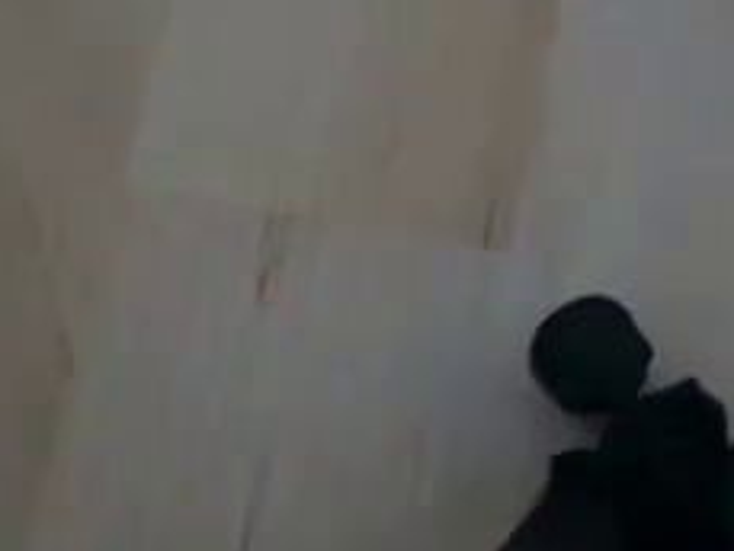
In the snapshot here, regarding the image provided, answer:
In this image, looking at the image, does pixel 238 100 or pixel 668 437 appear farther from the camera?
pixel 238 100

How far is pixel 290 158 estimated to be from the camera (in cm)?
11.1

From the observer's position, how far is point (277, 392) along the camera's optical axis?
0.107 meters

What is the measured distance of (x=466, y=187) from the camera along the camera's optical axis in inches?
4.23

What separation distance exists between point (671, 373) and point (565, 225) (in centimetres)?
1.8

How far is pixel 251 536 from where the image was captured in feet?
0.343

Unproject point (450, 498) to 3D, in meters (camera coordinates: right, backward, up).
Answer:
(0.008, -0.102, -0.022)

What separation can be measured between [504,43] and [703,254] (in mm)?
30

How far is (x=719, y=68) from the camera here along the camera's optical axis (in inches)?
4.14

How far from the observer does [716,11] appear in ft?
0.349

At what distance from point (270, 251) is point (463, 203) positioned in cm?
2.0

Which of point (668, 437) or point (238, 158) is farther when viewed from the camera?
point (238, 158)

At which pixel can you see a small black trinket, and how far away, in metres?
[600, 347], 0.097 metres

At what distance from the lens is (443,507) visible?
4.01 inches

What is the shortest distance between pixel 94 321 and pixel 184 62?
0.029 meters

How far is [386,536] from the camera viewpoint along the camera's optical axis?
0.335 feet

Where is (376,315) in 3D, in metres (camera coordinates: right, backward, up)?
(0.001, -0.107, -0.004)
